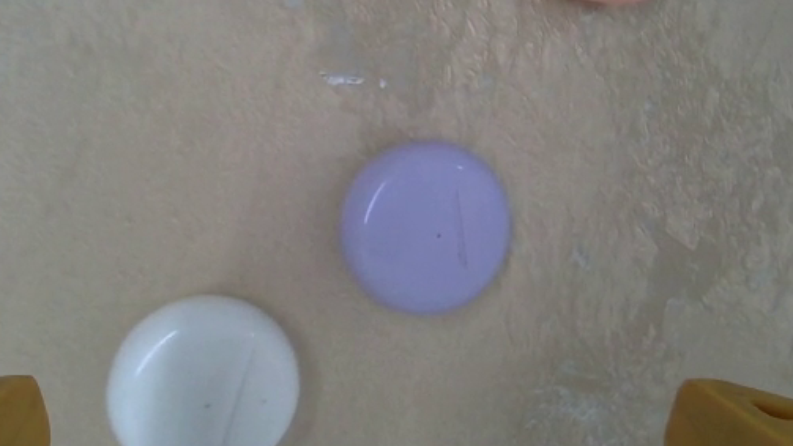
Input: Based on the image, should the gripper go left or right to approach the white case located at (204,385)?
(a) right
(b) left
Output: b
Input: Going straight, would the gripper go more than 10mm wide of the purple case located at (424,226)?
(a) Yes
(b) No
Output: a
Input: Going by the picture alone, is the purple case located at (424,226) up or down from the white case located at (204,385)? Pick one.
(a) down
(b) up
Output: b
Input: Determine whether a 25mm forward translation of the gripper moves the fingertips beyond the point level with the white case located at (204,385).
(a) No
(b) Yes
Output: a
